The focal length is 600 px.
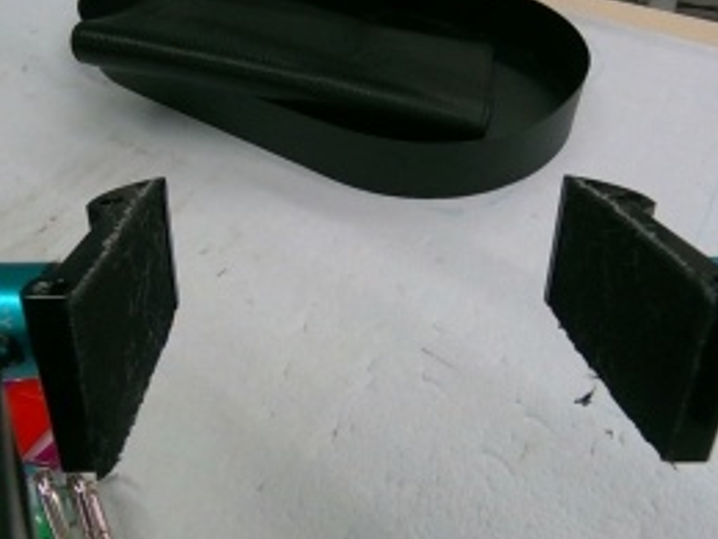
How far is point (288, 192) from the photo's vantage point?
10.41 inches

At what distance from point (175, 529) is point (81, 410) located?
112mm

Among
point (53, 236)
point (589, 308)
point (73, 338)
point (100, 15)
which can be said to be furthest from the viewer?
point (100, 15)

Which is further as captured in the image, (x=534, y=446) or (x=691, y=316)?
(x=534, y=446)

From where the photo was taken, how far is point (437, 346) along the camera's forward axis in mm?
211

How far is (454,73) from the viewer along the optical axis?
0.279 metres

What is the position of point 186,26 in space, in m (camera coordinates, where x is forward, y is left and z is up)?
(0.278, 0.083, 0.117)

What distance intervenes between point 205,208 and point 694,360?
0.213 metres

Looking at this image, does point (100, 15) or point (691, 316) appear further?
point (100, 15)

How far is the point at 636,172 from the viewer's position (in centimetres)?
27.3

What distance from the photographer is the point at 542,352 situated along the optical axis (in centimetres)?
21.0

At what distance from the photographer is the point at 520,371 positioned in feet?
0.673

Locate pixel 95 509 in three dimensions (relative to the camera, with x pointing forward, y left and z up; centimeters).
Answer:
(15.7, 7.1, -6.4)

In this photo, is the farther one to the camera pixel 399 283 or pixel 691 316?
pixel 399 283

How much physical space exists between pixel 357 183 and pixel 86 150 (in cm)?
13.7

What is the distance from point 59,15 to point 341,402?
34.8 centimetres

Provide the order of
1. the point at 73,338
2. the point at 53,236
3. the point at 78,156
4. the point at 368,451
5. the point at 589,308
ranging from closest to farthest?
the point at 73,338 → the point at 589,308 → the point at 368,451 → the point at 53,236 → the point at 78,156

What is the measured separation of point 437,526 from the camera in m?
0.172

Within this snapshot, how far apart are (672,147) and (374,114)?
142 mm

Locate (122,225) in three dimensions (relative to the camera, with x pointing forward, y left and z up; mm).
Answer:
(87, 35, 7)

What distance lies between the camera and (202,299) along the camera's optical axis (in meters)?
0.224

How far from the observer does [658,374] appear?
0.275ft

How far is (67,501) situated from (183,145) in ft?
0.597
